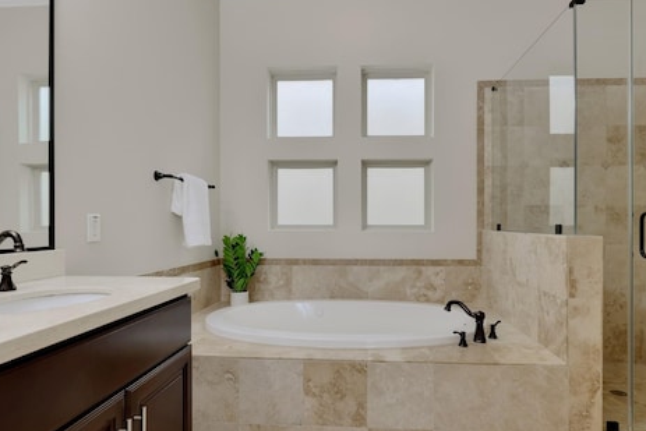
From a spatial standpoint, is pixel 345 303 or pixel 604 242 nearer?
pixel 604 242

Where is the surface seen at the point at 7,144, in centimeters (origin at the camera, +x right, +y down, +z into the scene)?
(-96, -21, 142)

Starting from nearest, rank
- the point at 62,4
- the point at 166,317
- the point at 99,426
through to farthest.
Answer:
the point at 99,426
the point at 166,317
the point at 62,4

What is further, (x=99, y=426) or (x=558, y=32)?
(x=558, y=32)

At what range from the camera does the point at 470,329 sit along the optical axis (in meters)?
2.36

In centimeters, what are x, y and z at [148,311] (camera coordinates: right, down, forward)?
(-47, 26, 125)

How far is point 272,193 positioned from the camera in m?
3.49

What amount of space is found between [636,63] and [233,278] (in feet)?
8.90

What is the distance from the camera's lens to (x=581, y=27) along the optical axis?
238cm

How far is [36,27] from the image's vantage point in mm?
1569

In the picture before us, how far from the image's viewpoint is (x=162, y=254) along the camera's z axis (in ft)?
7.90

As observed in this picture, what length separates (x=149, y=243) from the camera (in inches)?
89.6

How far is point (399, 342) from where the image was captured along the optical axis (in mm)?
2096

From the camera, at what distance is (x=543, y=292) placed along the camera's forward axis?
226 centimetres

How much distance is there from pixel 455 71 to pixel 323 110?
37.6 inches

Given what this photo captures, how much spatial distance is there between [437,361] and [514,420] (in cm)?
39

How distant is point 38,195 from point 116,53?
797 millimetres

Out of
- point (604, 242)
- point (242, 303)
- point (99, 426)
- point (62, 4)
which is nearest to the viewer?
point (99, 426)

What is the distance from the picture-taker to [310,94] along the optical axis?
3533mm

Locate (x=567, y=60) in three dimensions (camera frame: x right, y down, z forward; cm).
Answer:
(122, -77, 243)

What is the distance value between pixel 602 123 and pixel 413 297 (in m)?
1.52

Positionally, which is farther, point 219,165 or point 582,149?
point 219,165

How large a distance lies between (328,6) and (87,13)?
191 centimetres
